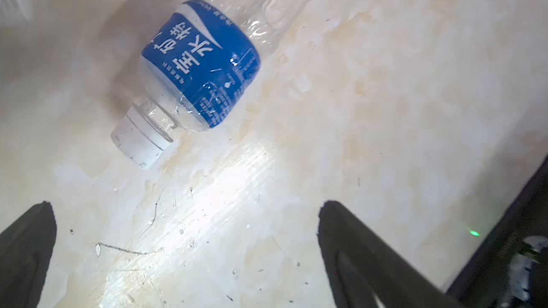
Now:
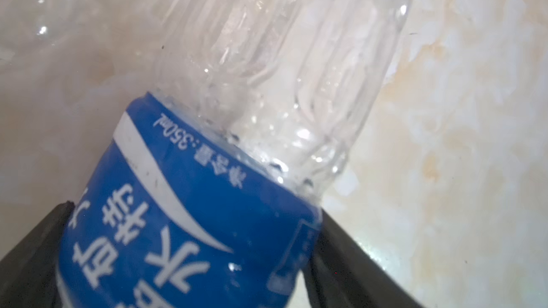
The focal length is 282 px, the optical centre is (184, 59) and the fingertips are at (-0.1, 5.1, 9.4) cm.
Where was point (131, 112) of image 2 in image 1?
[185, 2]
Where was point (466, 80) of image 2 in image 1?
[386, 38]
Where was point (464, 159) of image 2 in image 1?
[382, 87]
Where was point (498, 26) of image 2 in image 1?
[410, 9]
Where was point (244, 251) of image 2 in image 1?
[226, 48]
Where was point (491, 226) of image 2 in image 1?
[399, 134]
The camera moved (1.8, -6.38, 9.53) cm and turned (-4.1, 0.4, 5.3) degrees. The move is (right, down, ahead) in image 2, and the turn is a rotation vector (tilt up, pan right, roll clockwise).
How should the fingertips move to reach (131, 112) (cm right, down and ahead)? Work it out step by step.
Same point in image 1: (185, 2)
Lens distortion: small, but non-square pixels can throw off triangulation
Depth ≈ 7.6 cm
Right of the camera = (x - centre x) * depth / focal length = (131 - 184) * 7.6 / 282 = -1.4 cm
Down from the camera = (y - centre y) * depth / focal length = (112 - 59) * 7.6 / 282 = 1.4 cm
Offset = (right, down, depth) - fingertips = (-1.4, 1.4, 7.6) - (-0.1, 5.1, 9.4) = (-1.3, -3.7, -1.8) cm
Between the fingers? no
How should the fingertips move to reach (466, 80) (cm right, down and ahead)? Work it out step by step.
Same point in image 1: (386, 38)
Lens distortion: small
Without the rotation = (386, 38) rotated by (4.1, -0.4, -5.3) degrees = (381, -1)
Parallax in x = 381 - 466 = -85 px
Pixels from centre = 381 - 184 = 197 px
Depth = (focal length * move right - pixels from centre * move ahead) / parallax = (282 * 1.8 - 197 * 9.53) / (-85) = (507.6 - 1877.41) / (-85) = -1369.81 / (-85) = 16.1 cm
Right of the camera = (x - centre x) * depth / focal length = (466 - 184) * 16.1 / 282 = 16.1 cm
Down from the camera = (y - centre y) * depth / focal length = (80 - 59) * 16.1 / 282 = 1.2 cm
Offset = (right, down, depth) - fingertips = (16.1, 1.2, 16.1) - (-0.1, 5.1, 9.4) = (16.2, -3.9, 6.7) cm
Between the fingers? no
